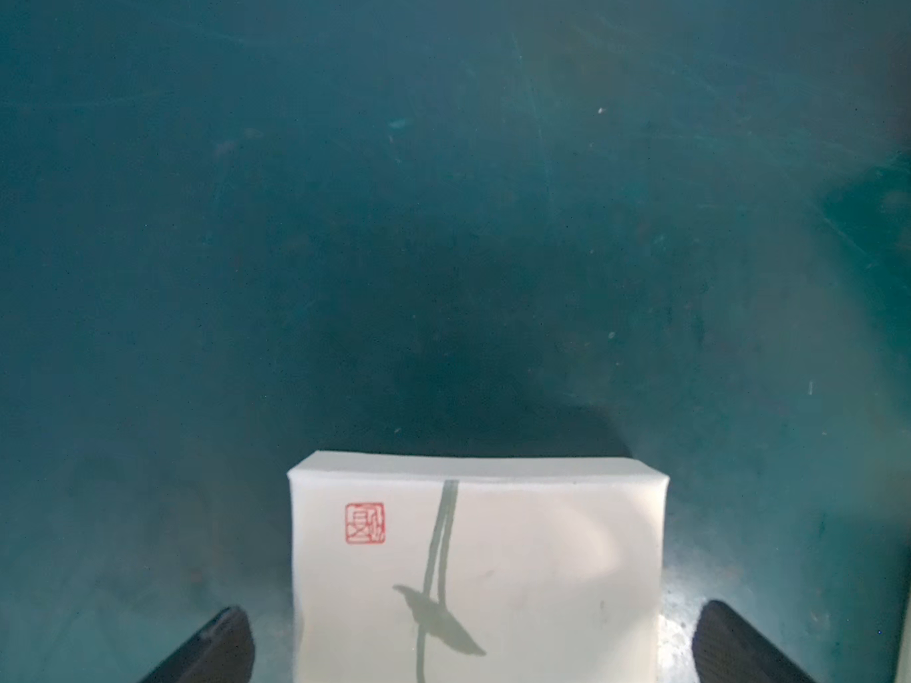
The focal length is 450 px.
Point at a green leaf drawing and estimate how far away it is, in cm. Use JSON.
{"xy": [433, 616], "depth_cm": 10.0}
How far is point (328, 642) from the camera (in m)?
0.10
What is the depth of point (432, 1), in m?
0.12
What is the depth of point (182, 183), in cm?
11.7
